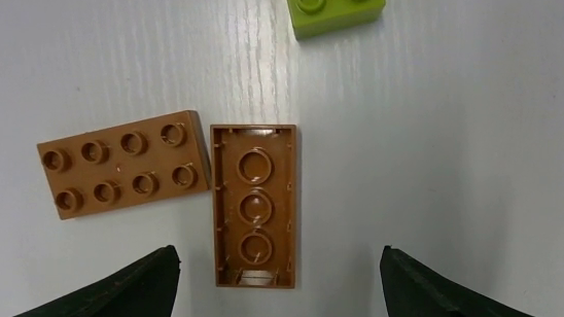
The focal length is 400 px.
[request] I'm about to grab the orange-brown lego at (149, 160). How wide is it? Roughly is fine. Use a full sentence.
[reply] The width across the orange-brown lego at (149, 160) works out to 0.03m.
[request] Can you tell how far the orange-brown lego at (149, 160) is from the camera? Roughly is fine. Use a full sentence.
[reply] Looking through the camera, the orange-brown lego at (149, 160) is about 0.16m away.
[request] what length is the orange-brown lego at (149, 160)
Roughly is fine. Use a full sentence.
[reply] The longest visible dimension of the orange-brown lego at (149, 160) is 0.06m.
